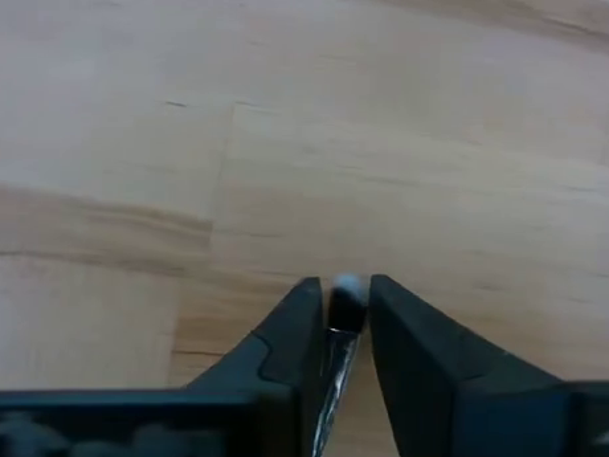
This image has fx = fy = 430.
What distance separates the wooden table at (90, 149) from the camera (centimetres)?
approx. 9.4 centimetres
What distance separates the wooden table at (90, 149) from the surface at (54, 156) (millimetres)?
approx. 8 millimetres
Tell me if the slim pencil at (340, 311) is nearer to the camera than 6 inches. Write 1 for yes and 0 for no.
1
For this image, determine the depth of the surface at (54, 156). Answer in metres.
approx. 0.094 metres
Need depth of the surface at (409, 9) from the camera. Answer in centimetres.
approx. 9.4 centimetres
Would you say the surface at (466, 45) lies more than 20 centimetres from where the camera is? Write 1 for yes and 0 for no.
0
